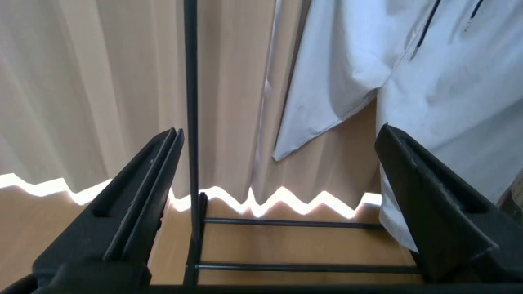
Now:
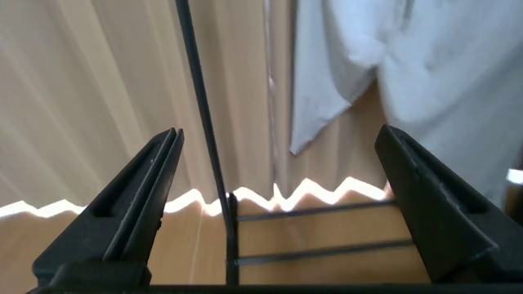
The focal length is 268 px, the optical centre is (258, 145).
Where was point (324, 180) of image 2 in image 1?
[300, 190]
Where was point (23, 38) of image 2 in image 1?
out of view
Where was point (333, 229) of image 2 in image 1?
[301, 243]
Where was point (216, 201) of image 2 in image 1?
[187, 197]
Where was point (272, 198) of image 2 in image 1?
[245, 202]
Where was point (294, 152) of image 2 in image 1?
[276, 158]
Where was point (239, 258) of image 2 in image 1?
[201, 263]
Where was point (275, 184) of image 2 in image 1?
[251, 187]
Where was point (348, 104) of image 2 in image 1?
[340, 121]
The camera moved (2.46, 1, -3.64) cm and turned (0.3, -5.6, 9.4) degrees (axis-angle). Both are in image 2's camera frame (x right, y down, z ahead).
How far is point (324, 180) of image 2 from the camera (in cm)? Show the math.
In image 1: (300, 190)
Lens distortion: small
Without the rotation = (300, 190) rotated by (-0.3, 5.6, -9.4) degrees = (334, 183)
Disparity in x = 334 − 324 = 10 px
Pixels from centre = 334 − 258 = 76 px
Depth = (focal length × move right − pixels from centre × move ahead) / disparity = (268 × 2.46 − 76 × (-3.64)) / 10 = (659.28 − (-276.64)) / 10 = 935.92 / 10 = 93.6 cm
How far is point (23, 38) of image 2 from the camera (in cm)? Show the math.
In image 1: out of view, so can't triangulate
Estimated depth ≈ 60.4 cm
